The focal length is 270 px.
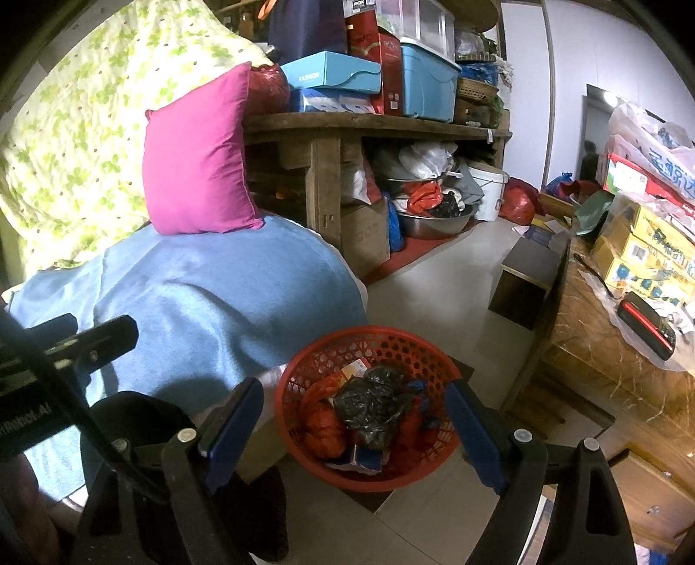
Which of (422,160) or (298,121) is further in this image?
(422,160)

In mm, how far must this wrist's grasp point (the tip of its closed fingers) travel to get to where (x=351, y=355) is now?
284

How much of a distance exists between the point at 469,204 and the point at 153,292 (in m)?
1.56

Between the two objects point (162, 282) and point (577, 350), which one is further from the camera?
point (162, 282)

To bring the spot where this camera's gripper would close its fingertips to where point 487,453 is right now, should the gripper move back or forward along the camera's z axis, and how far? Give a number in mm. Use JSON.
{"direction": "back", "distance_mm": 63}

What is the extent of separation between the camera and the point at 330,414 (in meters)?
0.33

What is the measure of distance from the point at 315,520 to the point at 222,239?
2.132 ft

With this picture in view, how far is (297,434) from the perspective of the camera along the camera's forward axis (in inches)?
11.79

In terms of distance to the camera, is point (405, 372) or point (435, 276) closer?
point (405, 372)

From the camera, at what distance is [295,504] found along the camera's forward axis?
477 millimetres

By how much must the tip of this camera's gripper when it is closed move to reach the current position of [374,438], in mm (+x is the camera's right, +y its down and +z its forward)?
(26, 121, 163)

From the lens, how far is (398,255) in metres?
1.26

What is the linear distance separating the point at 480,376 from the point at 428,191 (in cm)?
88.9

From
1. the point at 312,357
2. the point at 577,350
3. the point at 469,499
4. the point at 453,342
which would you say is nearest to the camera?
the point at 577,350

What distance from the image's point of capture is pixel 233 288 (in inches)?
15.08

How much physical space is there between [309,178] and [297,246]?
31.0 cm

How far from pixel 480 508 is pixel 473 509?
0.062 ft

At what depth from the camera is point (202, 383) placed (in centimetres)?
28.4

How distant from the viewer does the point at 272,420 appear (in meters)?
0.36

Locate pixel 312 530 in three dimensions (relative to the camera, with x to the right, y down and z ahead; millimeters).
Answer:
(-86, 493, 431)

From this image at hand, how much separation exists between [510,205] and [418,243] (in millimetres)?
874

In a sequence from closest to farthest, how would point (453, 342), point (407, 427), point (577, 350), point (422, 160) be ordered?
1. point (577, 350)
2. point (407, 427)
3. point (453, 342)
4. point (422, 160)

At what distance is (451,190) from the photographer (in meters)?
1.27

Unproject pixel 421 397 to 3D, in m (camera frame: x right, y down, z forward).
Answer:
(0.101, 0.132, 0.365)

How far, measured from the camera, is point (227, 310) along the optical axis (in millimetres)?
341

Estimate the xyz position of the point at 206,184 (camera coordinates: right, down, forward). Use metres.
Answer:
(-0.291, -0.244, 0.436)

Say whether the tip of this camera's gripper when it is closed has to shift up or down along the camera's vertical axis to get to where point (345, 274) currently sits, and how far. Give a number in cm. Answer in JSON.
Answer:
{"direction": "up", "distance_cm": 9.2}
